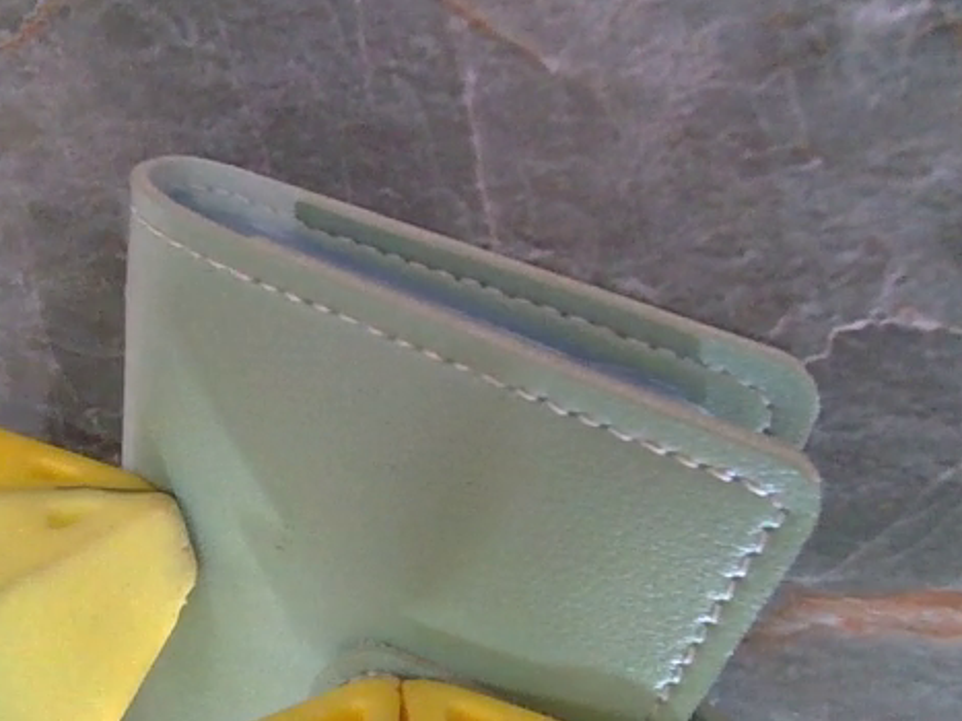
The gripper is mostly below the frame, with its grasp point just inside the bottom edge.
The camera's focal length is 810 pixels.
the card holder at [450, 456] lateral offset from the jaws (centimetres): 0.4 to the right
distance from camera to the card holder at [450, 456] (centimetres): 7.8
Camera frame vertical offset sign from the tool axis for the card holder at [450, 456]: up
